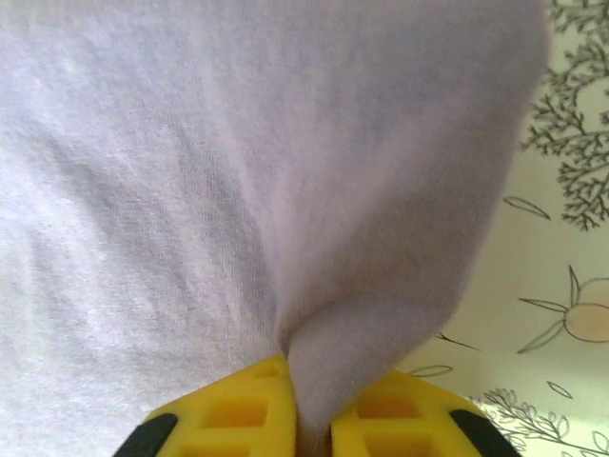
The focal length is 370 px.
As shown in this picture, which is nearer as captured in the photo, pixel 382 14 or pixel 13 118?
pixel 382 14

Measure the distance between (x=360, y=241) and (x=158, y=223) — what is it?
2.21 inches

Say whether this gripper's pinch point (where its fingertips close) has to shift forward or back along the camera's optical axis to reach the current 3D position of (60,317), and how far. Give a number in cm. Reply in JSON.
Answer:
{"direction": "forward", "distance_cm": 2.0}

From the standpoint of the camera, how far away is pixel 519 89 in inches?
2.87

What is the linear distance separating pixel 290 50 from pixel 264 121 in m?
0.017

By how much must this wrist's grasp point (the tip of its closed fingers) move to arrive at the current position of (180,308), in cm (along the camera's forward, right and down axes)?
(1.1, -3.7, -1.3)

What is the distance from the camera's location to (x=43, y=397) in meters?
0.122

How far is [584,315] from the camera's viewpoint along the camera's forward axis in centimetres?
7.8

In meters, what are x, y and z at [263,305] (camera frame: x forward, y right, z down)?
(0.098, -0.012, 0.020)

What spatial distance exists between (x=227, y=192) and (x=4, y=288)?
0.082 metres

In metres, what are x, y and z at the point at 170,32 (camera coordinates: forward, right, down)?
(0.090, -0.033, -0.047)

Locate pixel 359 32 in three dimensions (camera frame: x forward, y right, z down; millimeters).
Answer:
(78, 11, -41)

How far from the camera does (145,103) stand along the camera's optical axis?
0.096m

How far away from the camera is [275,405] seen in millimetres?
66

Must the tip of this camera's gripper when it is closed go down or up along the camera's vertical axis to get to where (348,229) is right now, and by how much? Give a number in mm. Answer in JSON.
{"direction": "up", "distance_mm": 35}

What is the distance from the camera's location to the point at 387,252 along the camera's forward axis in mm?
80

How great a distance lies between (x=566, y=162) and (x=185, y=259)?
0.092 meters

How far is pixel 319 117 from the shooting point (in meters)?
0.084

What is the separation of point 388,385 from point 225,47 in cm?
8.3

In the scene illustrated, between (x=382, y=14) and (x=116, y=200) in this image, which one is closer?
(x=382, y=14)

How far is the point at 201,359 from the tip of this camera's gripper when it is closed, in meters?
0.034

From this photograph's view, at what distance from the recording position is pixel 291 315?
8.7 centimetres

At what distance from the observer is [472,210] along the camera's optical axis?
78 mm
